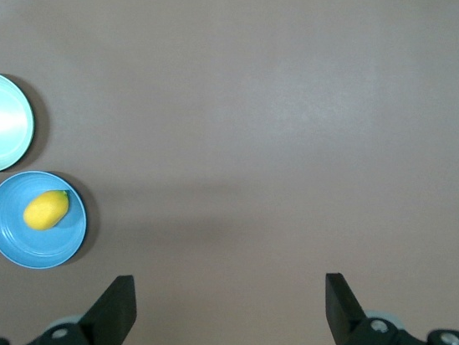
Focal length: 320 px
What depth would a depth sensor at the camera report for the lemon seen at column 46, row 210 (cm)? Round it. Spell it out. fifty-nine centimetres
Can the hand, opened 10 centimetres, get around the lemon seen at column 46, row 210? (Y/N) Y
How far off is the blue plate seen at column 17, row 239 from whoever took this picture (cm)? Round it. Spell it out. sixty-six centimetres
